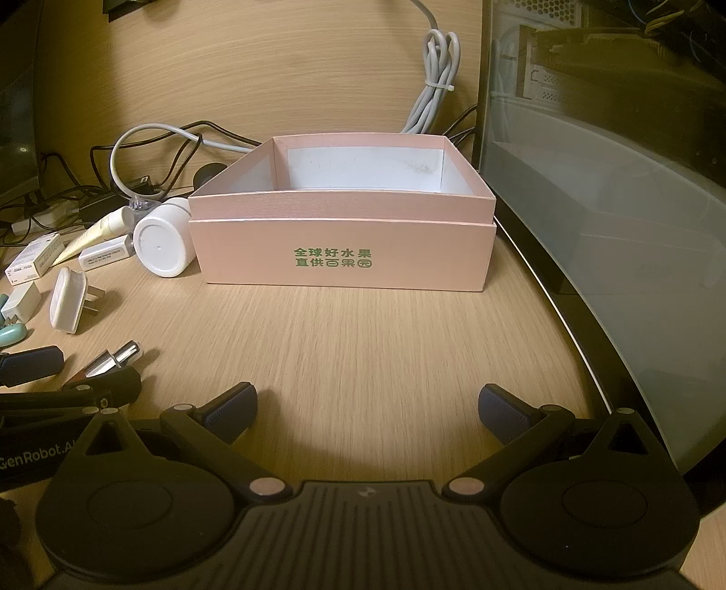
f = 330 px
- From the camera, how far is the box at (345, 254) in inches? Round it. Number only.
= 8
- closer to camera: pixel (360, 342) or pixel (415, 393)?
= pixel (415, 393)
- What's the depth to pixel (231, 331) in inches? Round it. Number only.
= 8
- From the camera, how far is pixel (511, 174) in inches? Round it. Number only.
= 9
